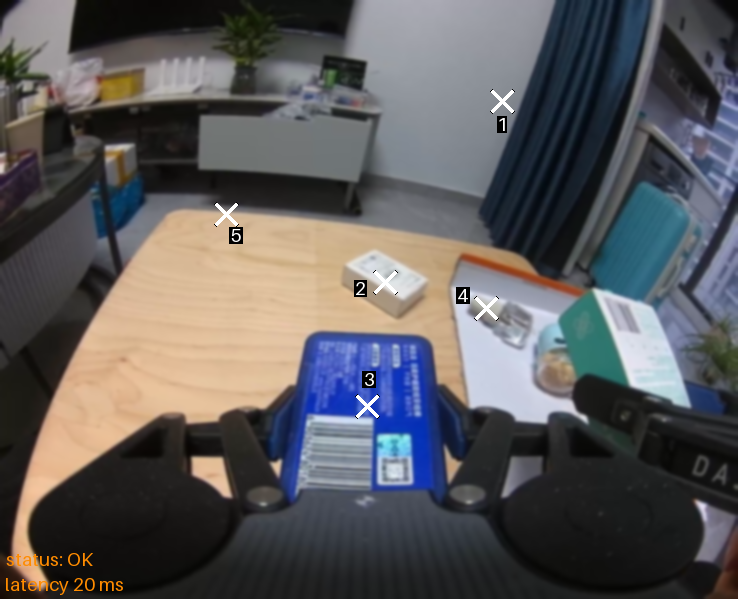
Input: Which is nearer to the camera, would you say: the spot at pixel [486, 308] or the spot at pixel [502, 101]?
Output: the spot at pixel [486, 308]
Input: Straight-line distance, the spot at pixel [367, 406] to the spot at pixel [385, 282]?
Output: 240 mm
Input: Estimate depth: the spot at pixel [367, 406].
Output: 130 mm
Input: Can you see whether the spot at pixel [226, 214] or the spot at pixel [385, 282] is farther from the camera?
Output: the spot at pixel [226, 214]
